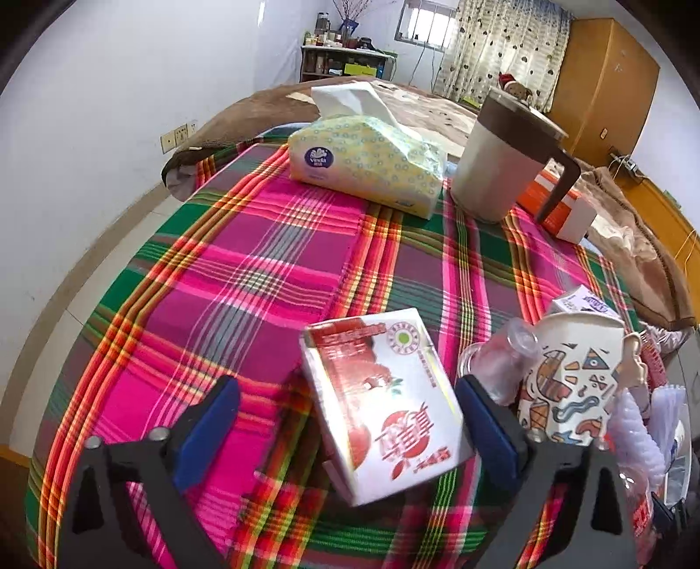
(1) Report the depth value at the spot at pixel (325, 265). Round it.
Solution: Approximately 17 cm.
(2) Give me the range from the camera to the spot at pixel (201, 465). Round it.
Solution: Approximately 7 cm.
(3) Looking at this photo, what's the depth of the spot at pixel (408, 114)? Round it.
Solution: Approximately 68 cm.
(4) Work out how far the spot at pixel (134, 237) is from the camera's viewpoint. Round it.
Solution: Approximately 81 cm.
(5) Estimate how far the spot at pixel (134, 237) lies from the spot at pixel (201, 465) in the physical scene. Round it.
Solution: Approximately 113 cm.
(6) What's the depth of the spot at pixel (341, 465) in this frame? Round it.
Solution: Approximately 7 cm.
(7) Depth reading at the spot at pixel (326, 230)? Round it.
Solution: Approximately 19 cm.
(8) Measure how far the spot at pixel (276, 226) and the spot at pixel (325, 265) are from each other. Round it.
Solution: Approximately 5 cm.
